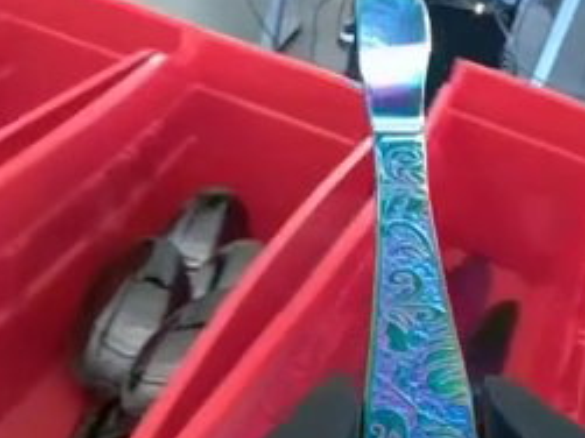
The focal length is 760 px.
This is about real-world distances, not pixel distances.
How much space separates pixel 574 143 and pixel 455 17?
2.158m

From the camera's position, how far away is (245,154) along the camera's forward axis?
1.187 feet

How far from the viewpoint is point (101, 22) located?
1.184 ft

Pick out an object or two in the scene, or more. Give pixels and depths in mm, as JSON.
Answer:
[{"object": "iridescent knife", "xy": [390, 285], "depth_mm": 125}]

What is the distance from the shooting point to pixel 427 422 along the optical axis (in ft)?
0.330

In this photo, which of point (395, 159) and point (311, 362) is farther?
point (311, 362)

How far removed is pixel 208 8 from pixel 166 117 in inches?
117.76

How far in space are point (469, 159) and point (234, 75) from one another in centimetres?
13.0

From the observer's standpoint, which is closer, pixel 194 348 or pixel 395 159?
pixel 395 159

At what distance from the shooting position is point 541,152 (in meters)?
0.377

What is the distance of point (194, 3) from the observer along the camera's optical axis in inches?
126.46

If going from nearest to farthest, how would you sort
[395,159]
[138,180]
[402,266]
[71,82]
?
[402,266] < [395,159] < [138,180] < [71,82]

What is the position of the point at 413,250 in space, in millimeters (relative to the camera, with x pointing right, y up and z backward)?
(21, -6, -132)

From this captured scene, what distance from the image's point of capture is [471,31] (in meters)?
2.419

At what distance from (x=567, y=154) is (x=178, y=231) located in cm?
19.4

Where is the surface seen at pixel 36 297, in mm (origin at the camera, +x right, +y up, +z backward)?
(-91, -28, -276)

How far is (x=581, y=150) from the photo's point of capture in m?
0.369

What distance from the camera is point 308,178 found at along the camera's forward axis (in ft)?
1.164
